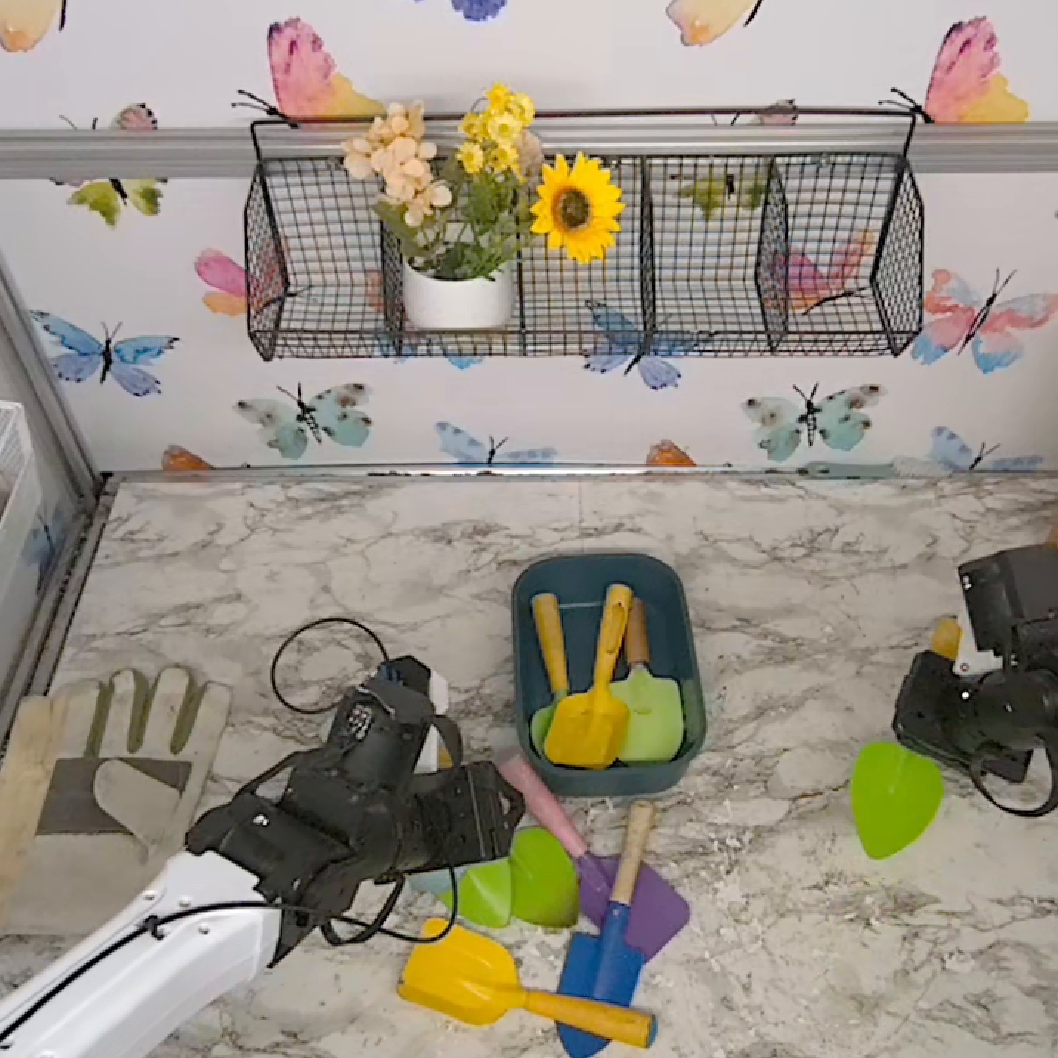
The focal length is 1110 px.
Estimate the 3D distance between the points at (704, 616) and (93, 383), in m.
0.681
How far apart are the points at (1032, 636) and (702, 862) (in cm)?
37.4
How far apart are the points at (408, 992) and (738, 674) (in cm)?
42.4
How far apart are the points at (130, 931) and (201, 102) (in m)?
0.718
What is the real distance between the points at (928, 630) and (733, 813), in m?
0.293
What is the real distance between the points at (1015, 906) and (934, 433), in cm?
53.7
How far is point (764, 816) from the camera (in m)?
0.976
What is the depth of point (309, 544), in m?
1.182
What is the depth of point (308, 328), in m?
0.998
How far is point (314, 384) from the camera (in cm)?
119.7
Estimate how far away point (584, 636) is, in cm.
107.8
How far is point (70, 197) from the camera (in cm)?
100.5
